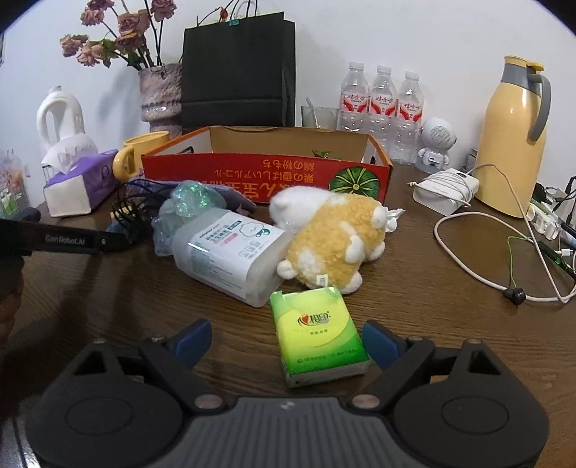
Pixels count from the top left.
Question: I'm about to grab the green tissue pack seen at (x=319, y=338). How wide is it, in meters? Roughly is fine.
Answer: 0.05 m

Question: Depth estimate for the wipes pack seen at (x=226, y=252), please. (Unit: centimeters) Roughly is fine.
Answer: 18 cm

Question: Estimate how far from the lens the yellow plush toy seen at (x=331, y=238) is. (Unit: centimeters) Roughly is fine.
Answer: 19 cm

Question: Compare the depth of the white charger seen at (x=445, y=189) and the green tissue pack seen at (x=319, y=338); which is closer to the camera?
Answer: the green tissue pack

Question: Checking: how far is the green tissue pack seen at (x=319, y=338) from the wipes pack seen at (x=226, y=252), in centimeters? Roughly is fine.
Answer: 9 cm

